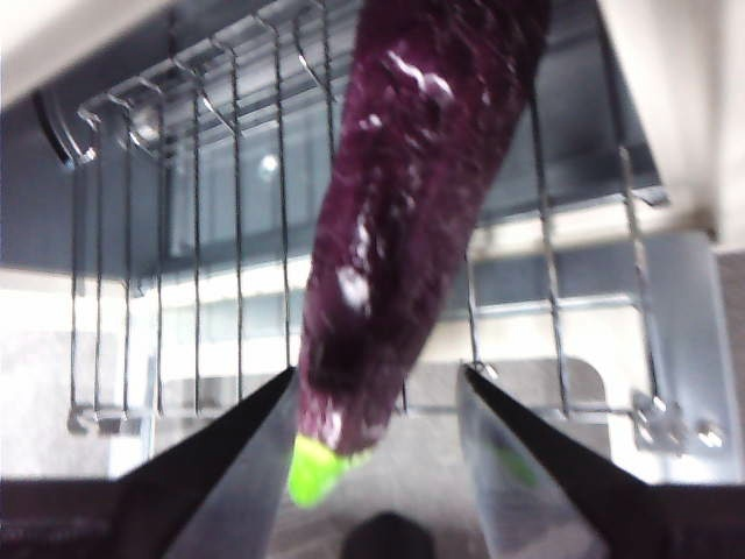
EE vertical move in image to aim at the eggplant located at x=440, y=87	Up.
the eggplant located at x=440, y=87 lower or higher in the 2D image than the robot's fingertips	Higher.
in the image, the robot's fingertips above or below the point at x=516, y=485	Above.
